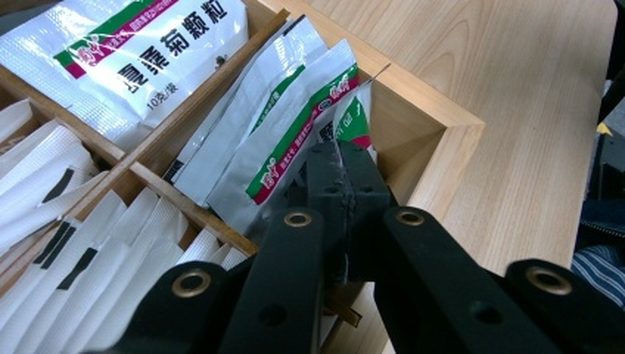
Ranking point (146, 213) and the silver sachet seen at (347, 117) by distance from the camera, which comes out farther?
the silver sachet seen at (347, 117)

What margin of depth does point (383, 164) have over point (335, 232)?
5.9 cm

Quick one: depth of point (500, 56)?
23.7 cm

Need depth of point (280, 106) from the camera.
9.8 cm

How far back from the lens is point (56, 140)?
8.6 cm

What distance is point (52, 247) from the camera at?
7.1 cm

